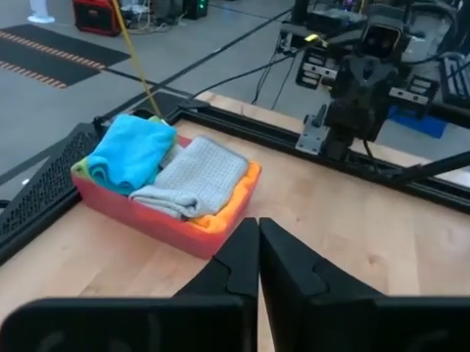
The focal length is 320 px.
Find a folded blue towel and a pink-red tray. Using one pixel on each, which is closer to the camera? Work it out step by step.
Folded blue towel: pixel (131, 152), depth ≈ 49.5 cm
Pink-red tray: pixel (144, 211), depth ≈ 44.8 cm
Depths: 44.8 < 49.5
Closer: pink-red tray
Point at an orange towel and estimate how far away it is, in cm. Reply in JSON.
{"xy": [242, 191], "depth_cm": 50.0}
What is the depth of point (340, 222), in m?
0.561
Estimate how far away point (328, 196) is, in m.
0.614
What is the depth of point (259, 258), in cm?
8.5
